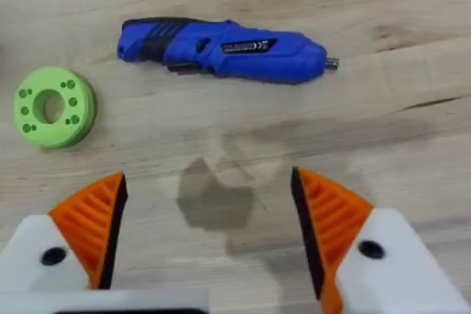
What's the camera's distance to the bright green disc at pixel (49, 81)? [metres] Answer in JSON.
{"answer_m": 0.358}
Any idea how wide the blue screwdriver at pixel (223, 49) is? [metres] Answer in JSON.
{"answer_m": 0.051}
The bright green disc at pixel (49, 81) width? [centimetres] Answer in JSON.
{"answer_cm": 9.0}
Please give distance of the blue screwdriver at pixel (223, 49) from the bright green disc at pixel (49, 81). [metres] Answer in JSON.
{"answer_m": 0.191}
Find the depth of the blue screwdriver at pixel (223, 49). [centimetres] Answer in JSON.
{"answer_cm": 30.7}
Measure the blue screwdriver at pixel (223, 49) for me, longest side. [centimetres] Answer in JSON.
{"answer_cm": 21.6}
